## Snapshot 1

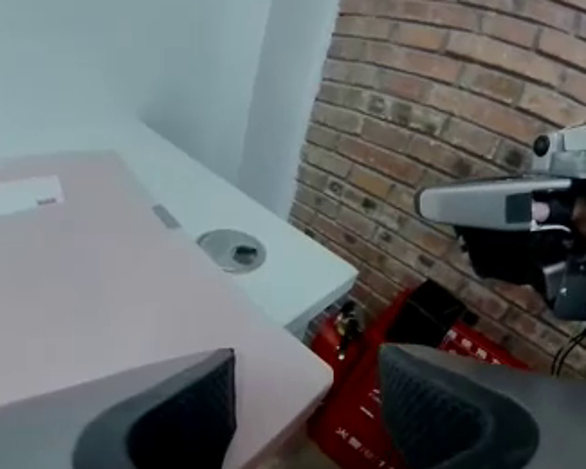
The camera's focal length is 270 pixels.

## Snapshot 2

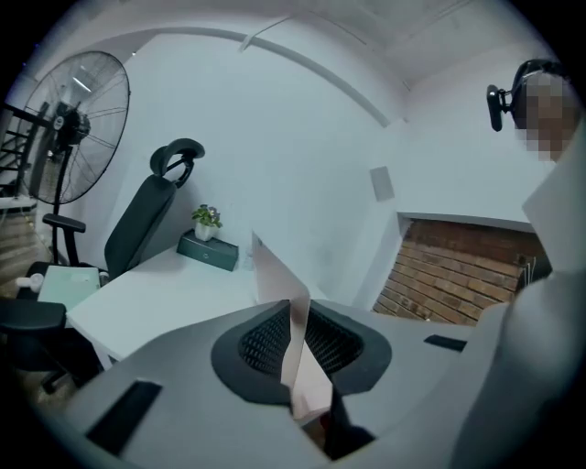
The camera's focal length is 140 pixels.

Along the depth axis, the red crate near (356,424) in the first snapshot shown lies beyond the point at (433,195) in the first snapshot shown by 42.4 centimeters.
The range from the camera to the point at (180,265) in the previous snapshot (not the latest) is 15.8 centimeters.
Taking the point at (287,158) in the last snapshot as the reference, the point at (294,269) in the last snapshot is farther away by 10.3 centimeters.
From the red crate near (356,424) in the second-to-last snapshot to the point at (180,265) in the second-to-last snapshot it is 66.4 centimeters.
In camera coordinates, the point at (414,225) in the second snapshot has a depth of 75.1 centimeters.
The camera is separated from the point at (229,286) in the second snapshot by 43.2 centimeters.
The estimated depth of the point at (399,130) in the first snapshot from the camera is 54.8 centimeters.
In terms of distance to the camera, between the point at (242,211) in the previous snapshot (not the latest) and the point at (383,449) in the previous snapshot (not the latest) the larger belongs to the point at (383,449) in the previous snapshot (not the latest).
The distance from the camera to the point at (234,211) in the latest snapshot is 63.4 centimeters.
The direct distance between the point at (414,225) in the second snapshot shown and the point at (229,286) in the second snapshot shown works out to 109.8 centimeters.
